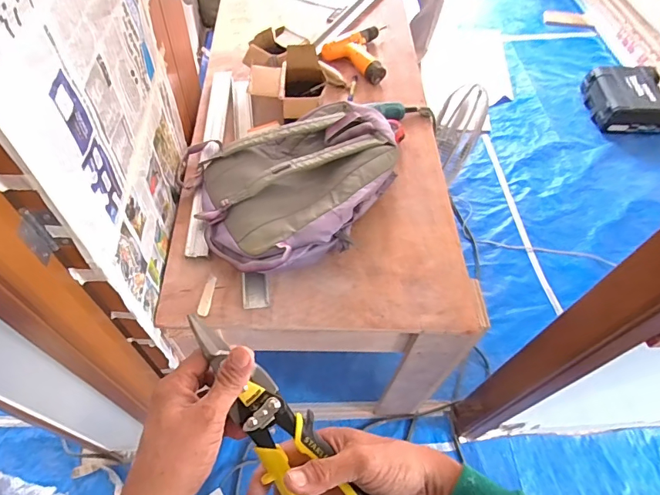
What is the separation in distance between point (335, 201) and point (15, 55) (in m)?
0.572

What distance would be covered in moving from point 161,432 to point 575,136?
2.261 meters

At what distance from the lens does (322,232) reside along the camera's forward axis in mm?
818

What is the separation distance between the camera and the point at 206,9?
7.296 feet

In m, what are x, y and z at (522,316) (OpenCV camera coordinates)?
(0.664, 0.245, 1.656)

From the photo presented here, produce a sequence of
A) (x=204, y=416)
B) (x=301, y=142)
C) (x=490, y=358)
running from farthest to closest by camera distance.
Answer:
(x=490, y=358) > (x=301, y=142) > (x=204, y=416)

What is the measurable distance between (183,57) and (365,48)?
50.0 cm

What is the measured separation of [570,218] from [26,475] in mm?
2119

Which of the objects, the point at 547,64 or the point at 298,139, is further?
the point at 547,64

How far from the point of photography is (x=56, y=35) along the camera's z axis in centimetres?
47.5

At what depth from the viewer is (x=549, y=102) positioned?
221.6cm

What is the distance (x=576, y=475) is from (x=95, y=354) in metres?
1.350

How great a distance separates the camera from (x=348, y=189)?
880mm

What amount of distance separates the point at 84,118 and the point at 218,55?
79.7 centimetres

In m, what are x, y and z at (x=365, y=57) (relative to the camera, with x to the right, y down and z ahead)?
(0.086, -0.494, 1.178)

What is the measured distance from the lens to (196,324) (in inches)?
15.40

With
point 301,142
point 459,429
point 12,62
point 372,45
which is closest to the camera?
point 12,62

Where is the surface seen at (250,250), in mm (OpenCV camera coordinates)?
(-156, 7, 834)

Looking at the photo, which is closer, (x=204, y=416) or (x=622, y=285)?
(x=204, y=416)

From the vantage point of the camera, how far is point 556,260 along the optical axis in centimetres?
176.5

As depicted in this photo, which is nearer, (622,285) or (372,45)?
(622,285)

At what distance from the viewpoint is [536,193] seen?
1.933 metres

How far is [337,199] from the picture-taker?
0.870m
